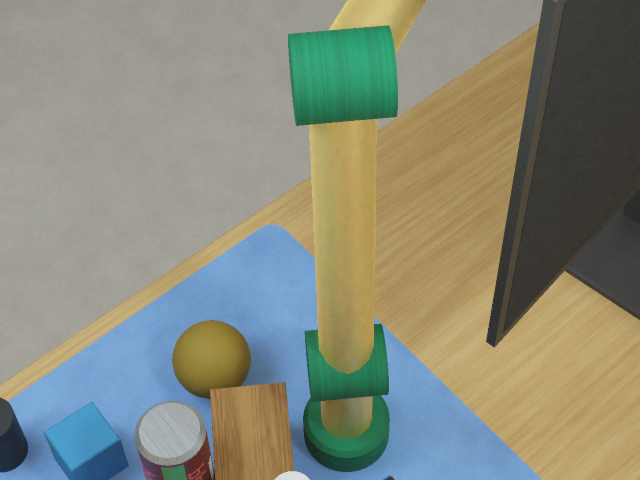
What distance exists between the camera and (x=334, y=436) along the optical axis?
3.566 feet

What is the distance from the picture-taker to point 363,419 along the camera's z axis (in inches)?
42.07

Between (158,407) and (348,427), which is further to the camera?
(348,427)

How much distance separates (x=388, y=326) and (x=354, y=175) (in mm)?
383

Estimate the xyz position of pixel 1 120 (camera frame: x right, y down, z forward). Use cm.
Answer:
(-54.1, -20.3, 226.3)

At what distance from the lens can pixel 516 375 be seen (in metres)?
1.156

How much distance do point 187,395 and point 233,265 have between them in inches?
5.46

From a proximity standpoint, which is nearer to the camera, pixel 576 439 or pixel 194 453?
pixel 194 453

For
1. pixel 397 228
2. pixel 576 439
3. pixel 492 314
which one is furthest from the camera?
pixel 397 228

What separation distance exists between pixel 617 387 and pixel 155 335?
406 mm

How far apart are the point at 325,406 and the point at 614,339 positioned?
284mm

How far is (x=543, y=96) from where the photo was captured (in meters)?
0.771

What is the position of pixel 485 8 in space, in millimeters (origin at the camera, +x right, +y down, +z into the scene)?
(297, -416, 2394)

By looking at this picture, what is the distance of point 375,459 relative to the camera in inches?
43.45

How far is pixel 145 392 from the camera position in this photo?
3.782ft

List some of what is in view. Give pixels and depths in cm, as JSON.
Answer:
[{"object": "block", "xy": [86, 446], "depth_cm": 106.7}]

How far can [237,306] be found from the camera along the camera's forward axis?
3.940 feet

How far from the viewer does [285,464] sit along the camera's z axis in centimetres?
102.8
